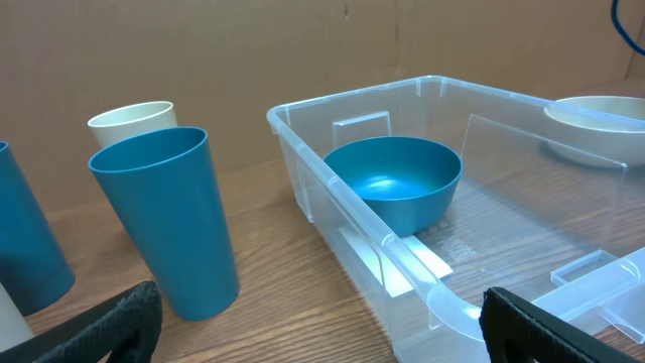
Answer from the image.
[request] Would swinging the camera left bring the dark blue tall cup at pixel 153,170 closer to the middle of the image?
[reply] yes
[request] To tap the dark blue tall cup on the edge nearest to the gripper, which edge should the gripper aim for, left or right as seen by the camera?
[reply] right
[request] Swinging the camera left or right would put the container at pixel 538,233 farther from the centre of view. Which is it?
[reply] left
